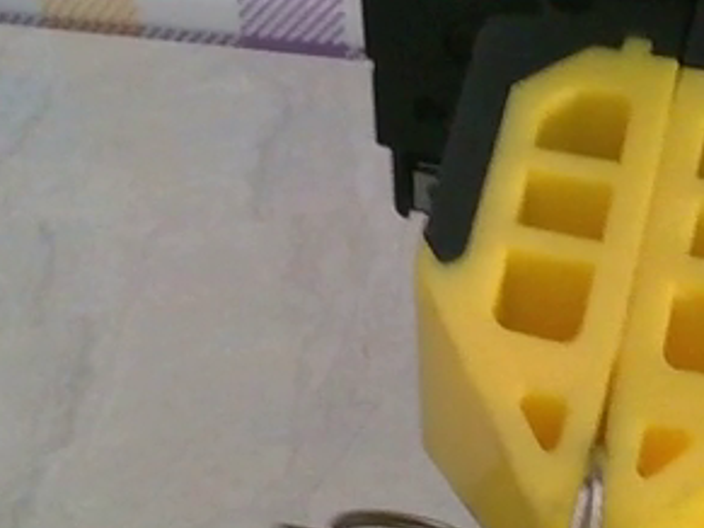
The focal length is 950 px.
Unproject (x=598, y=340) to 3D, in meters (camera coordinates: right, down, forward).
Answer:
(0.027, 0.008, 0.100)

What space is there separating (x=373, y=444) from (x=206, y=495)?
0.08m

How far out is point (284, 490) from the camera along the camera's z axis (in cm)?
41.3

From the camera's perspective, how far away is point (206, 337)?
0.49m

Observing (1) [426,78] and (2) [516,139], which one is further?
(1) [426,78]

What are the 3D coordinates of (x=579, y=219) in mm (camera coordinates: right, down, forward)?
(27, -5, 112)

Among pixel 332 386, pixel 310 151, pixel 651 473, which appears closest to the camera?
pixel 651 473

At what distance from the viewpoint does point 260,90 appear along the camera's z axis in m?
0.70

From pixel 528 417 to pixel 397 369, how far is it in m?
0.37

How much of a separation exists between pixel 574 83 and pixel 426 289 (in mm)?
33

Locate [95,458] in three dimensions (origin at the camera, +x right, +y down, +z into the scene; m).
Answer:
(-0.114, 0.088, 0.434)

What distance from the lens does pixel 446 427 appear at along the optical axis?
112 mm

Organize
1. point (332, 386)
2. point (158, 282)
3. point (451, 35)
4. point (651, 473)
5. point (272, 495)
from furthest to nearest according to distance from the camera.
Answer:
1. point (158, 282)
2. point (332, 386)
3. point (272, 495)
4. point (451, 35)
5. point (651, 473)

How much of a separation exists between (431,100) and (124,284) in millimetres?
400

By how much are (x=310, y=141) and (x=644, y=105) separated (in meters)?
0.53

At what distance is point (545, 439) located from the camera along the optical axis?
0.10 metres

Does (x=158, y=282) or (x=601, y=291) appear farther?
(x=158, y=282)

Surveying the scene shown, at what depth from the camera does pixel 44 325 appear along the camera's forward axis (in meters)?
0.51

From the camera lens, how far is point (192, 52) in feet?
2.46

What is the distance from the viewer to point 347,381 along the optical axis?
1.520 feet

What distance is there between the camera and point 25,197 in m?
0.60

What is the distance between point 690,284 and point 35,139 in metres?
0.61

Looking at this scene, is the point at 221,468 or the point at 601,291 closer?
the point at 601,291
